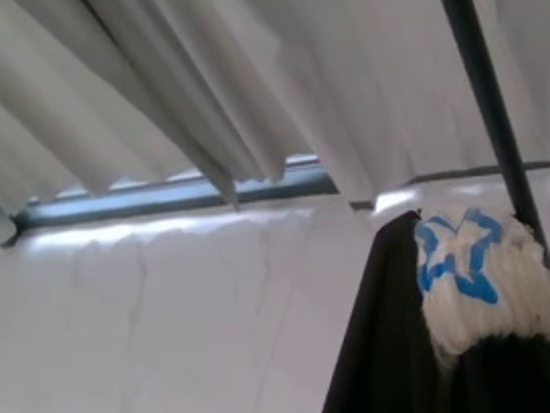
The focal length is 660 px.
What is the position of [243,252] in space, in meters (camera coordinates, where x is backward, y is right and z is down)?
(-1.896, -0.080, 0.133)

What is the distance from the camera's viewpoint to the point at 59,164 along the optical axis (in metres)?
2.21

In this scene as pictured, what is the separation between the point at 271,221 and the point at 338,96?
48.1 cm

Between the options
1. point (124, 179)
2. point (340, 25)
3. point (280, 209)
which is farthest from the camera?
point (124, 179)

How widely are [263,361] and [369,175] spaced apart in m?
0.55

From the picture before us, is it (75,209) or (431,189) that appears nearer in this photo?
(431,189)

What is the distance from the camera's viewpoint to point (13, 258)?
2457 mm

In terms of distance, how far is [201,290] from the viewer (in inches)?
74.12

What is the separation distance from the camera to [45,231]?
2453 mm

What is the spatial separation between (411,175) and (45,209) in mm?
1370

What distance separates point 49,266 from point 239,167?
82.7cm

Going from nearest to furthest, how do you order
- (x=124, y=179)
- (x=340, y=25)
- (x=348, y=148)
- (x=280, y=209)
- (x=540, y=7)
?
(x=540, y=7), (x=340, y=25), (x=348, y=148), (x=280, y=209), (x=124, y=179)

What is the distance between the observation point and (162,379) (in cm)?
175.2

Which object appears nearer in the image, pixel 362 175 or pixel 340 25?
pixel 340 25

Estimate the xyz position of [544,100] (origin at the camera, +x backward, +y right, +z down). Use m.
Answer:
(-1.394, 0.598, -0.236)

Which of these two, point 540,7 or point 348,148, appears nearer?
point 540,7

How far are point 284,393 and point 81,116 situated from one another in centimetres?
102.7

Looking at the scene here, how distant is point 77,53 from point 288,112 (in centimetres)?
49.0

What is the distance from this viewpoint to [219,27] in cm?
153.6

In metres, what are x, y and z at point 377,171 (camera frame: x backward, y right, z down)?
(-1.727, 0.276, -0.092)

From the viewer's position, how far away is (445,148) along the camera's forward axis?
5.393 ft

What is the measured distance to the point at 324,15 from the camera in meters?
1.43

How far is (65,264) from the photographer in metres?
2.28
